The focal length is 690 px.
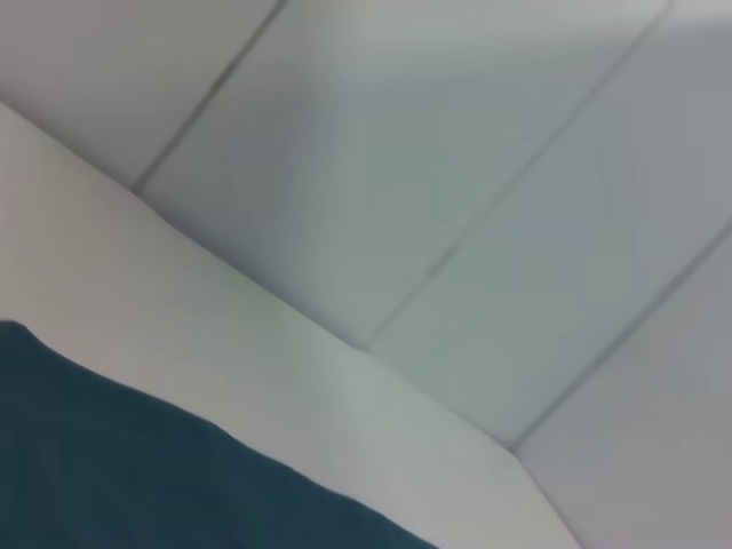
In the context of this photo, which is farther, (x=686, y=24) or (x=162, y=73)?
(x=686, y=24)

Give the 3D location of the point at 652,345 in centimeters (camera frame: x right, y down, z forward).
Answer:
(48.9, 11.1, 116.9)

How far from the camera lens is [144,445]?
0.461 m

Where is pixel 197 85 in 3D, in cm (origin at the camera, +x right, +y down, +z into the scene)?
(-19.1, -23.1, 83.2)

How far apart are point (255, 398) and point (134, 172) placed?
364mm

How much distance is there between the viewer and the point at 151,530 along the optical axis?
40.1 cm

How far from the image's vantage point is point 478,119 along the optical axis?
37.29 inches

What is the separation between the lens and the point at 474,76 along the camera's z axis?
3.012ft

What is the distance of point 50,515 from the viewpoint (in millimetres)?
352

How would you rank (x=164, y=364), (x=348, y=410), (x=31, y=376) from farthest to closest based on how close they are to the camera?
(x=348, y=410) → (x=164, y=364) → (x=31, y=376)

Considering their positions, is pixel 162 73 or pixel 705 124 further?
pixel 705 124

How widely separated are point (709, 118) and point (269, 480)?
2.907 ft

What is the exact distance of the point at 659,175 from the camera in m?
1.079

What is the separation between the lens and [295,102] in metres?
0.868

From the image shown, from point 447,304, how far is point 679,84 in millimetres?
462

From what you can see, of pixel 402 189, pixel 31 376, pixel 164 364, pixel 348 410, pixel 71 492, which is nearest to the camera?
pixel 71 492

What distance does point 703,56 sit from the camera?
100.8 centimetres

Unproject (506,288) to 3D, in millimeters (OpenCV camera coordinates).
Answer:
(231, 15, 1092)

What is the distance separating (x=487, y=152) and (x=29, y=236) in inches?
24.17

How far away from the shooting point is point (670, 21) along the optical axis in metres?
0.966

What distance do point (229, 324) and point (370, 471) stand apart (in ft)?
0.709

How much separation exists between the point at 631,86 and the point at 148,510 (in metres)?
0.875

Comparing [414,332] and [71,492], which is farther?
[414,332]
